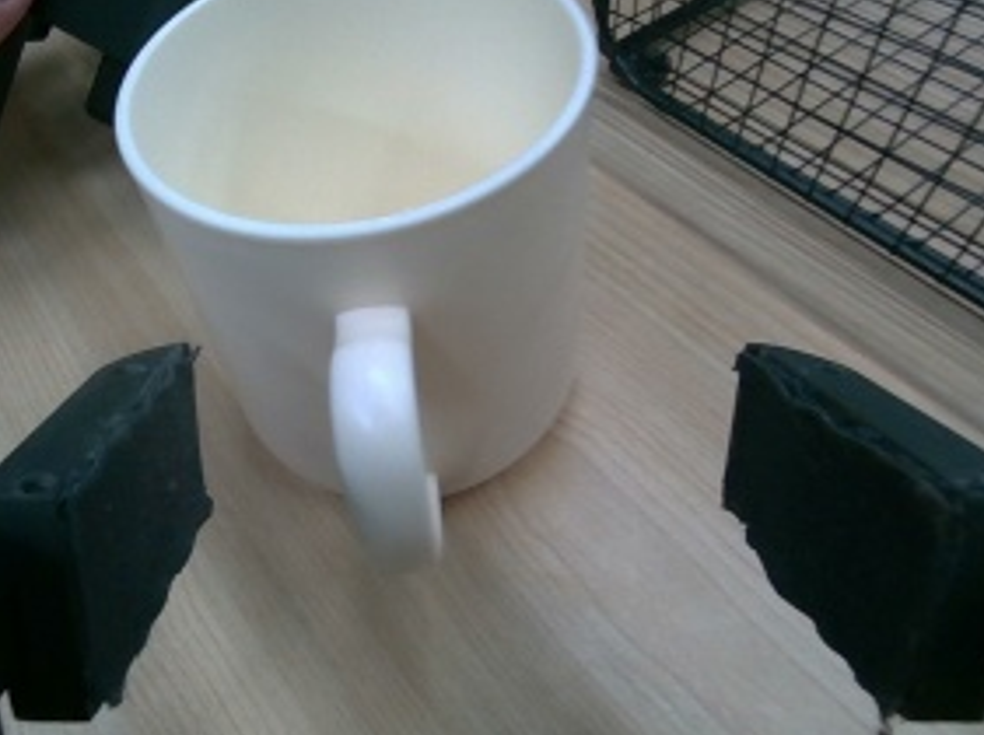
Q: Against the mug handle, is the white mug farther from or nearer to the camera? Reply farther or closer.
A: farther
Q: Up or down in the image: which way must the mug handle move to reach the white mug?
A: up
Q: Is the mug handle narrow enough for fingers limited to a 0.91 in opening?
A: yep
